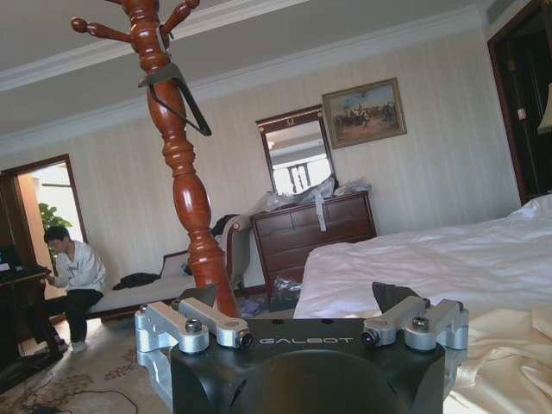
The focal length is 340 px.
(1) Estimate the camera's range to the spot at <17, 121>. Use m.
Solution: 3.791 metres
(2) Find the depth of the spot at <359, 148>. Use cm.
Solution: 370.4 centimetres
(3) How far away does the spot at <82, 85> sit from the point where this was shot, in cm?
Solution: 329.2 centimetres
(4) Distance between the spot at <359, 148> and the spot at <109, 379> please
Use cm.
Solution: 307.2 centimetres
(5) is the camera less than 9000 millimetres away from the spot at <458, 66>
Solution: yes
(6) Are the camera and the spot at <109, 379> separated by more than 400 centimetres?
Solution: no
